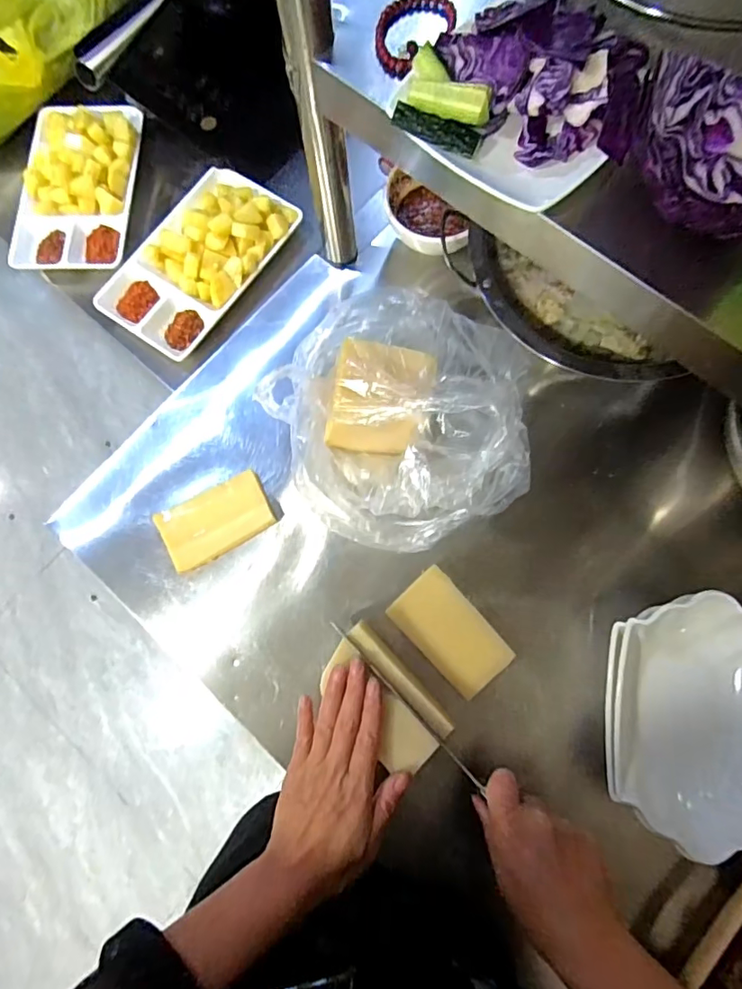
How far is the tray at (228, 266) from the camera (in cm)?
60.7
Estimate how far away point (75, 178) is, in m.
0.623
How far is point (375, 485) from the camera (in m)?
0.410
